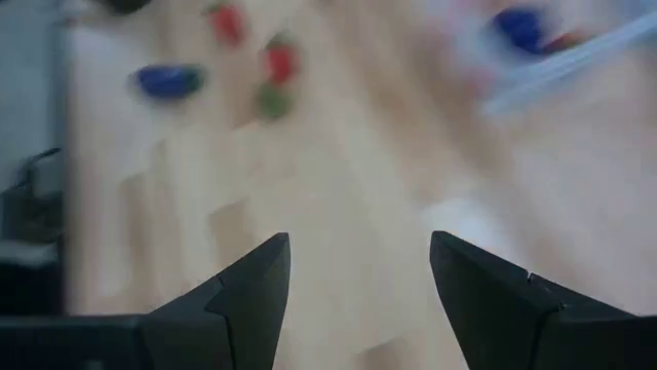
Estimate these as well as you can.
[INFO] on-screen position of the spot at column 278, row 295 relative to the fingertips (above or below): below
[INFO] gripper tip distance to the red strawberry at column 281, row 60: 0.261 m
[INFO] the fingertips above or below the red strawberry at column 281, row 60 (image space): below
